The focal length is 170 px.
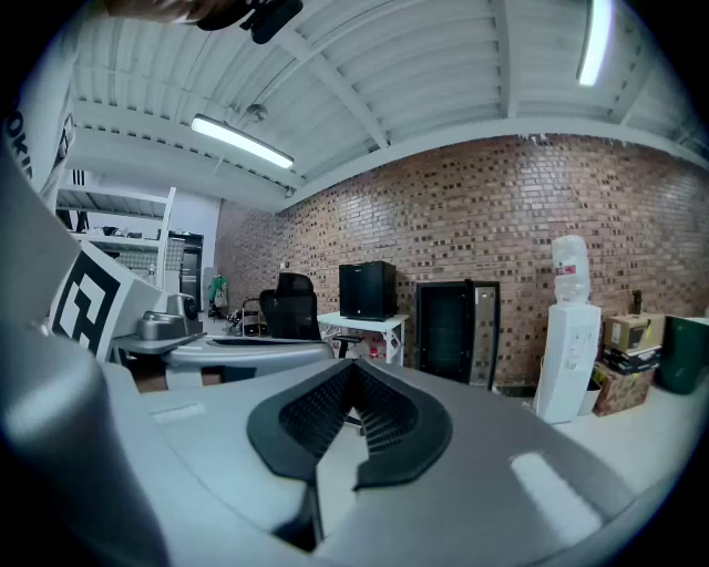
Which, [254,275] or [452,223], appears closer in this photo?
[452,223]

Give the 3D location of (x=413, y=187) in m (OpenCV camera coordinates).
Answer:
(0.568, -0.896, 1.488)

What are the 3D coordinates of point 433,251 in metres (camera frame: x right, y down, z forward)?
(0.685, -0.234, 1.392)

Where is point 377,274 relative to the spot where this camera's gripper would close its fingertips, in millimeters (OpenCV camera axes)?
(165, -85, 1136)

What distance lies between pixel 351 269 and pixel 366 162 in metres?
1.418

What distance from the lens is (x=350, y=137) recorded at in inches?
66.69

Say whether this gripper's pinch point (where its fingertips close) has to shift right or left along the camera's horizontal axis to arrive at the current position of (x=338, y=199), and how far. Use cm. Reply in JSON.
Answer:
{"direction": "left", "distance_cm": 21.8}

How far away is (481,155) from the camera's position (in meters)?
1.111

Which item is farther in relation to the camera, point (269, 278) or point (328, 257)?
point (269, 278)

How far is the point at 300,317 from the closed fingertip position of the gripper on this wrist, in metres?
1.170

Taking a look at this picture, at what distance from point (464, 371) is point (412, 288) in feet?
2.647

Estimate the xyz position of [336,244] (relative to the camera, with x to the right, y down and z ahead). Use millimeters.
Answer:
(-242, -417, 2003)

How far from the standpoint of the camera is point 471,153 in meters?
1.159

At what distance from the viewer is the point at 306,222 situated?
2335 millimetres

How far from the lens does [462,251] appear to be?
1.257 m

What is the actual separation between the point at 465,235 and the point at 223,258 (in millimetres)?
6483

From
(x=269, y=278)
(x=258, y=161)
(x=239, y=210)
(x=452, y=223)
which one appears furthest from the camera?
(x=239, y=210)

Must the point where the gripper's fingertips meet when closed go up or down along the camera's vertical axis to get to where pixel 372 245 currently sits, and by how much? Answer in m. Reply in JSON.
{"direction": "up", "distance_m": 0.401}

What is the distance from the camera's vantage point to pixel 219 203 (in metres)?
4.902

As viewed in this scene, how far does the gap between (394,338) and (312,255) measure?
151.8 cm

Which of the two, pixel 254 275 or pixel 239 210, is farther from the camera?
pixel 239 210

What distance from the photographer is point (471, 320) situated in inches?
35.65

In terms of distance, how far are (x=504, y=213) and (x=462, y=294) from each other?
813mm

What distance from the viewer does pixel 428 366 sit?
4.193 feet

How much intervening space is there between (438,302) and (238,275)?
4.481 m

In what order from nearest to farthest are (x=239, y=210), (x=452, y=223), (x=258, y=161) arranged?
1. (x=452, y=223)
2. (x=258, y=161)
3. (x=239, y=210)

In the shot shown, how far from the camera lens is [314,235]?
87.90 inches
